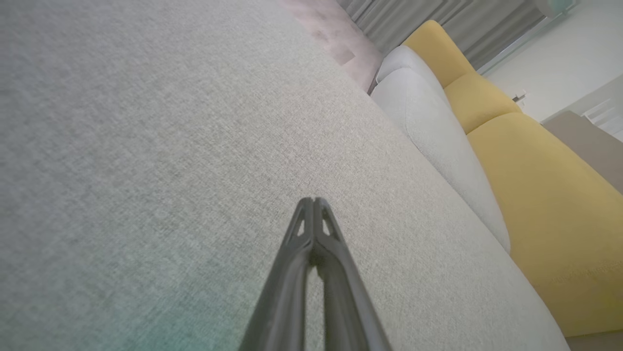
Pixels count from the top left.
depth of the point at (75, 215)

About 8.9cm

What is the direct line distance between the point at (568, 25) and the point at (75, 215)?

About 352.1cm

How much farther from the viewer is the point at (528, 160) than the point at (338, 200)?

About 80.4cm

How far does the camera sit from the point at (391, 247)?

About 19.1cm

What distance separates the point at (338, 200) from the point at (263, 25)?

About 21.9cm

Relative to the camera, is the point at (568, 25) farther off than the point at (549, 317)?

Yes

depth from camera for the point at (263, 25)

About 26.1cm

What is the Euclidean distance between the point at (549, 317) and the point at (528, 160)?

About 80.6cm

